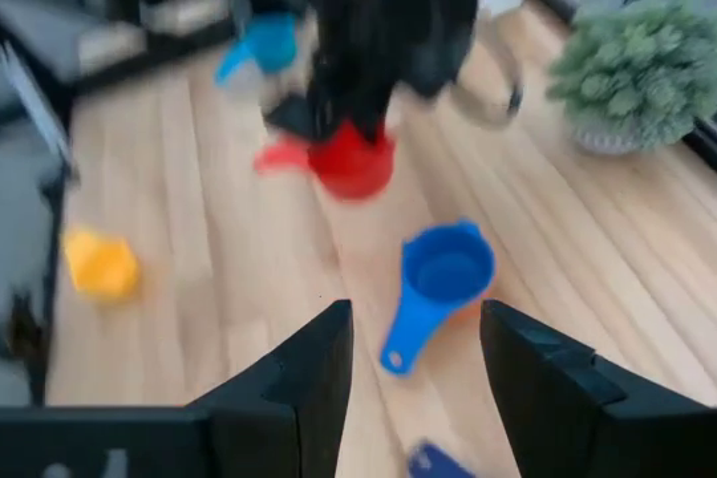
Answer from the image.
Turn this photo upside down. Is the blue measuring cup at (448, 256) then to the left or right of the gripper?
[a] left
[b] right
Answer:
a
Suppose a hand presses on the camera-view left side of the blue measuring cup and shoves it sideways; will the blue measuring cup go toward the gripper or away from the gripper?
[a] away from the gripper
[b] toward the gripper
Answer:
a
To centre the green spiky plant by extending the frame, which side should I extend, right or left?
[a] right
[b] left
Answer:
a
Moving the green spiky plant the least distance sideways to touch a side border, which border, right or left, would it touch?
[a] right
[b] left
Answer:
a
